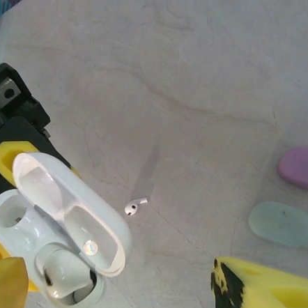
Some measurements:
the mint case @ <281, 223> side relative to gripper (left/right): Right
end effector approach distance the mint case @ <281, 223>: 158 mm
